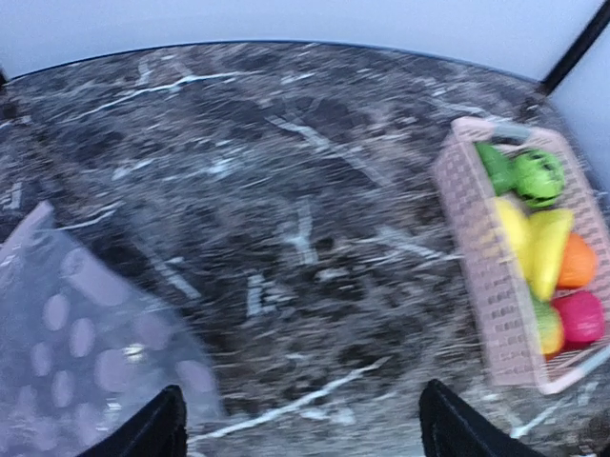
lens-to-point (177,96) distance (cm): 38.2
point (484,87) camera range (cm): 49.8
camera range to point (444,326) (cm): 30.5
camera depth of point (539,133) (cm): 34.1
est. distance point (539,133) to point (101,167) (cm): 55.3
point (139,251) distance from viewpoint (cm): 29.4
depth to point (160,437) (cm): 7.3
